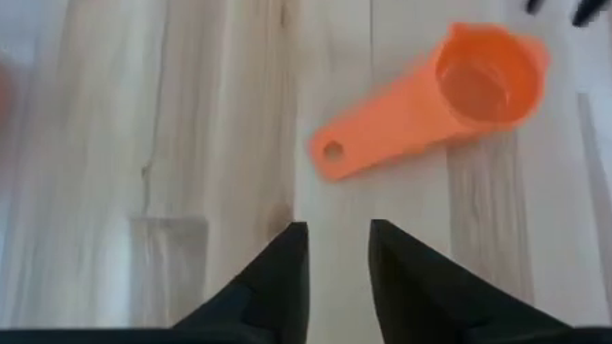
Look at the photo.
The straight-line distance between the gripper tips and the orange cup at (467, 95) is 17.3 cm.
